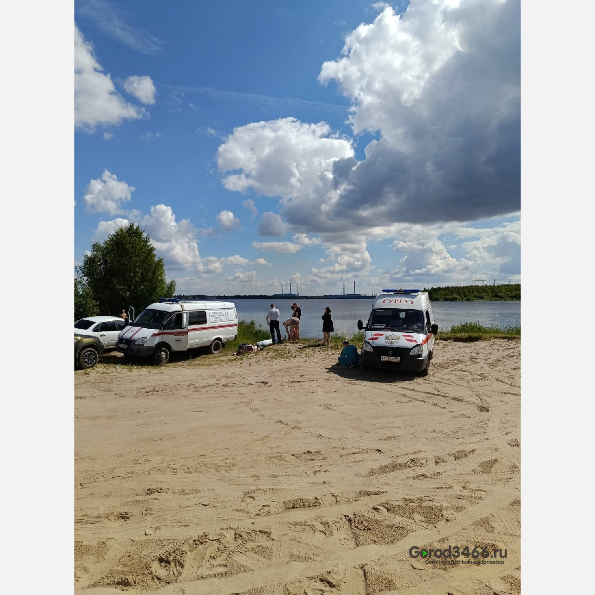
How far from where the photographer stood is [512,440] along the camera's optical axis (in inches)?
256

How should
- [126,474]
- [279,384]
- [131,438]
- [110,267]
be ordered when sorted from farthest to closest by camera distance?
[110,267]
[279,384]
[131,438]
[126,474]

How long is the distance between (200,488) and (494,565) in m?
3.17

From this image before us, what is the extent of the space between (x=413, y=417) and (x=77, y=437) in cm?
604

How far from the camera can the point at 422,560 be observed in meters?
3.55

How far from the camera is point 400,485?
16.1ft

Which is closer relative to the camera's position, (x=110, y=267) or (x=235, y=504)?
(x=235, y=504)

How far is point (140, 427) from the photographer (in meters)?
7.25

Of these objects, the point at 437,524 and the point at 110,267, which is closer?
the point at 437,524

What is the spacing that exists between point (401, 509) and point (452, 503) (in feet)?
2.00

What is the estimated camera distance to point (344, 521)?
4.10 meters

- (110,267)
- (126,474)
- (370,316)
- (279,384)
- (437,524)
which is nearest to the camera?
(437,524)

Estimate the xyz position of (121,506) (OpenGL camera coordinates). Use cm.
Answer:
(-193, -230, -443)

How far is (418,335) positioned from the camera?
1200 centimetres

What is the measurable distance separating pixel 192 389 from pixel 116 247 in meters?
24.5

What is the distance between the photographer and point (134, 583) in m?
3.25

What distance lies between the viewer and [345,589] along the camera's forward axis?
321 centimetres

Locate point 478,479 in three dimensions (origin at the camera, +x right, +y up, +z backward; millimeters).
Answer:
(2269, -2281, -5051)

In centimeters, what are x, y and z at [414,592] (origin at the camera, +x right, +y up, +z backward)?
(92, -233, -318)

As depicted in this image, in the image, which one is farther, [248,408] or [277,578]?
[248,408]

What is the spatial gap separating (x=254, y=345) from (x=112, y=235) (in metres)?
19.1

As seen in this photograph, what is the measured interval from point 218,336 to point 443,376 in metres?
9.91

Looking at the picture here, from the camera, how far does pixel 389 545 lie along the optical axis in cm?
371
